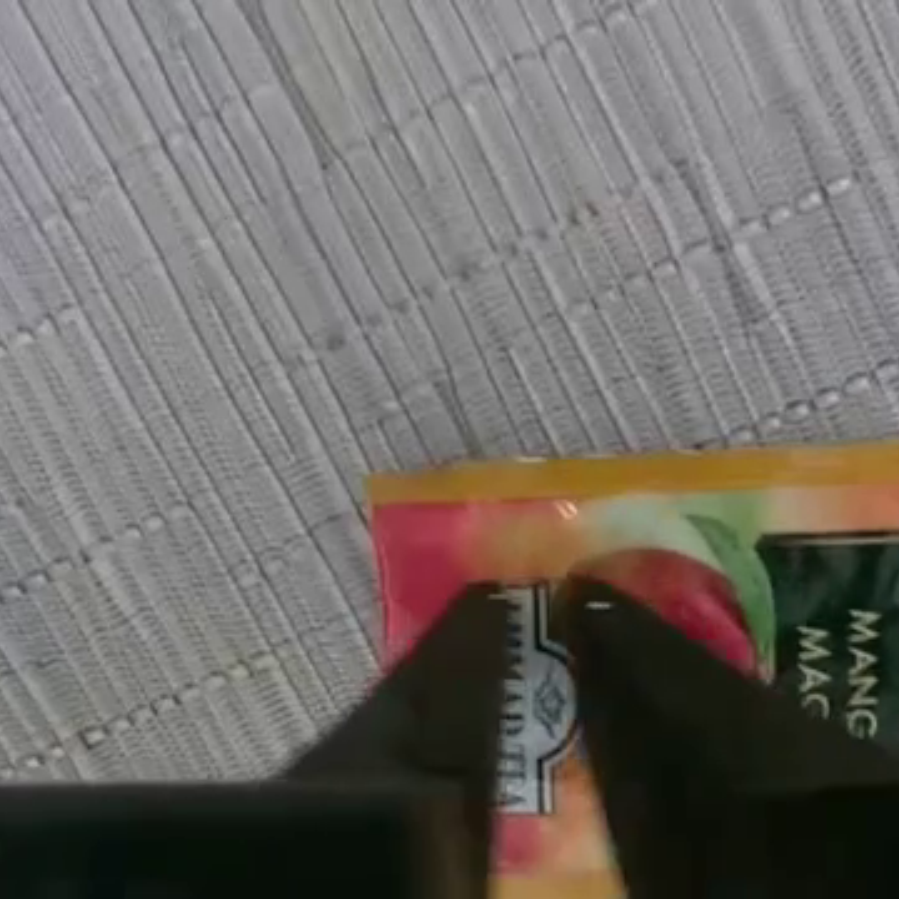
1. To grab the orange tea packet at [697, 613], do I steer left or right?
Right.
